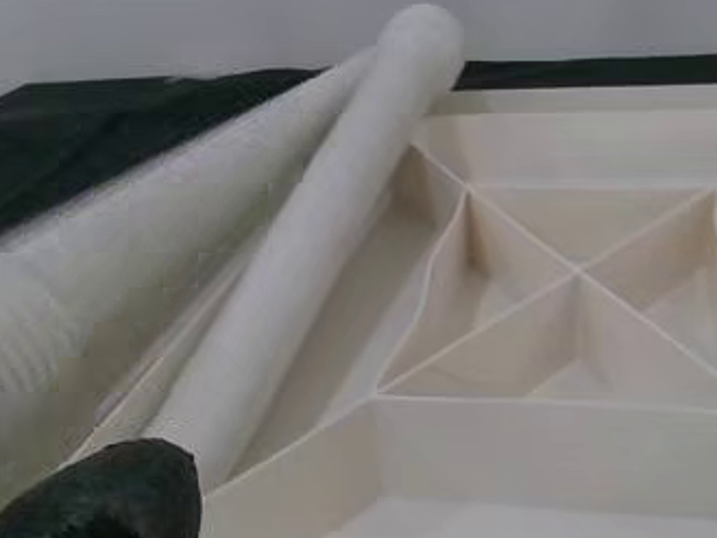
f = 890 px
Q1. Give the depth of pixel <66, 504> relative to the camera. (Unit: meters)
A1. Its depth is about 0.078 meters.

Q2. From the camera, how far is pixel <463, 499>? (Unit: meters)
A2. 0.230 meters, roughly.

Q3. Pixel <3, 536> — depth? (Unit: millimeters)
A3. Maybe 76 millimeters.

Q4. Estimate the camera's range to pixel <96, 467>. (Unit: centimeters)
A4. 8.7 centimeters from the camera.

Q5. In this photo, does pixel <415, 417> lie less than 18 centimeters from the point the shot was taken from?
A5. No.

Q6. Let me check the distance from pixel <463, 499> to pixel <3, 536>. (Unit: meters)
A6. Best guess: 0.169 meters.

